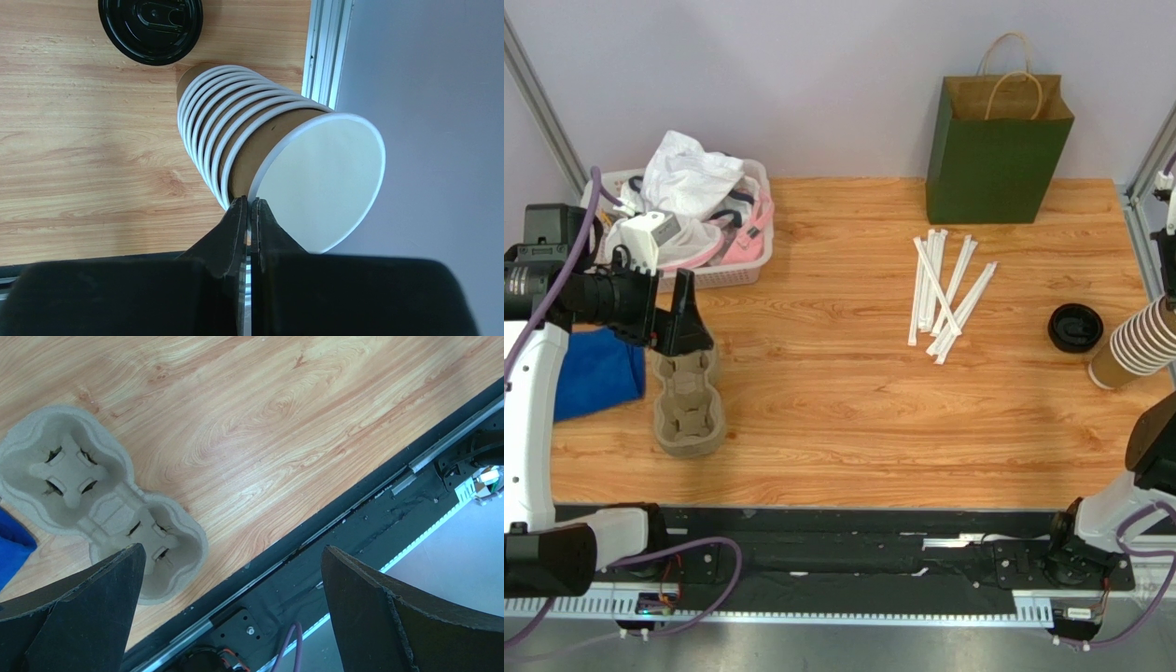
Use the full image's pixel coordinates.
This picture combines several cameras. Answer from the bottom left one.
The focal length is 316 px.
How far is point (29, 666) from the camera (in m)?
0.066
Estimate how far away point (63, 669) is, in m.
0.080
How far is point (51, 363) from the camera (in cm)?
34.0
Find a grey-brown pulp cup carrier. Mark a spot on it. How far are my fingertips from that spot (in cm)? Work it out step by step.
Where the fingertips would meet: pixel (232, 554), depth ~ 14.9 cm
Grey-brown pulp cup carrier: pixel (93, 496), depth ~ 31.0 cm
Ahead = object depth - fingertip depth = 31.0 - 14.9 = 16.1 cm
Right of the fingertips ~ -13.8 cm
Down from the fingertips ~ -3.6 cm
Distance = sqrt(ahead**2 + right**2 + down**2) = sqrt(16.1**2 + (-13.8)**2 + (-3.6)**2) = 21.5 cm
